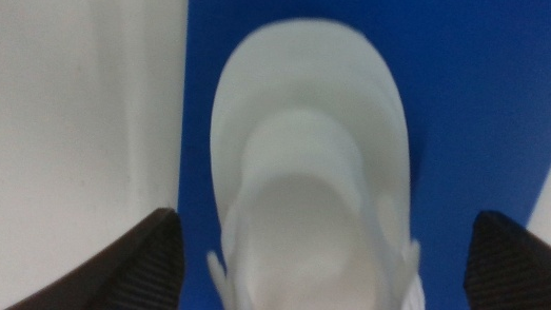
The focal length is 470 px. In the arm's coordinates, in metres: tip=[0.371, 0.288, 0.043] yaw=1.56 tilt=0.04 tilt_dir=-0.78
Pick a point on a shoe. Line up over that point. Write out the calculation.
Shoe: at (314, 173)
Where the gripper would land: (320, 218)
Error right in the image ≈ -0.002 m
Error up in the image ≈ 0.013 m
Image right, in the arm's axes = (cos(yaw), sin(yaw)) = (cos(1.56), sin(1.56)) = (0.011, 1.000)
Image up, in the arm's axes = (-sin(yaw), cos(yaw)) = (-1.000, 0.011)
Move = error right × image right + error up × image up = -0.002 × (0.011, 1.000) + 0.013 × (-1.000, 0.011) = (-0.013, -0.002) m
Goal = tip + move = (0.371, 0.288) + (-0.013, -0.002) = (0.358, 0.286) m
Length of the move = √((-0.013)² + (-0.002)²) = 0.013 m
Lined up before moving (within 0.02 m)? 0.013 < 0.02, so yes
